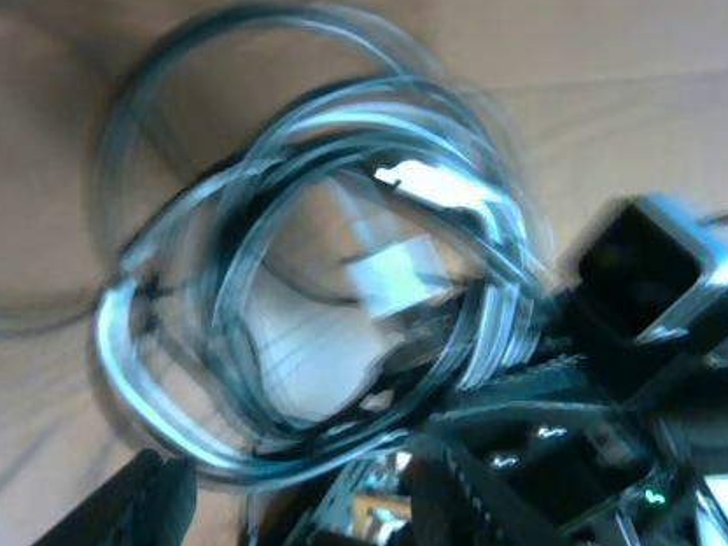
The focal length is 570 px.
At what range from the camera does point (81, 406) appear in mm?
284

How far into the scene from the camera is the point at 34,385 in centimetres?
25.8

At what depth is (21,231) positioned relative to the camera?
24.9 centimetres

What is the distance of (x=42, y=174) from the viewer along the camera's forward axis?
257 mm

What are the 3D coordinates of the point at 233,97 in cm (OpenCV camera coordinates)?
(-9.4, -12.6, 40.1)

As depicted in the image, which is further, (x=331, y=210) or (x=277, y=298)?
(x=331, y=210)

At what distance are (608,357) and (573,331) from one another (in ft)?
0.050

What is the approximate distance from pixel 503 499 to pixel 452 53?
0.836 meters

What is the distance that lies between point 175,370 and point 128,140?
14.4 cm

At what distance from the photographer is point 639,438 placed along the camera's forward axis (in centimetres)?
22.1

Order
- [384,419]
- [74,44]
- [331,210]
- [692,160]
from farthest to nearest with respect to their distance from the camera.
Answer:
[692,160] → [331,210] → [74,44] → [384,419]

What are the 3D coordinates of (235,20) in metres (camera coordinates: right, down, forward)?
(-0.092, -0.180, 0.399)

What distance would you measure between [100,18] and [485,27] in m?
0.636

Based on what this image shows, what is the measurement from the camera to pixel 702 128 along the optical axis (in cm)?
76.4

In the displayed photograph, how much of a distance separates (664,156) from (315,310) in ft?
1.767

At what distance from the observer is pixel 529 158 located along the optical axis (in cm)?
84.6

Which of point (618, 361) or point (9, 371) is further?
point (9, 371)

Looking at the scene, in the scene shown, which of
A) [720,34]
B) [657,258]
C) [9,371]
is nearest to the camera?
[657,258]

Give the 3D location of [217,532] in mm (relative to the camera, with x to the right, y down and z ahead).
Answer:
(-107, 190, 404)

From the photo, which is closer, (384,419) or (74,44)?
(384,419)

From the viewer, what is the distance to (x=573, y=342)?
22.9 cm

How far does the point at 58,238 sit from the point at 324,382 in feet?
1.125

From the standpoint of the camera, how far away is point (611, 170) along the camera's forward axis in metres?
0.815
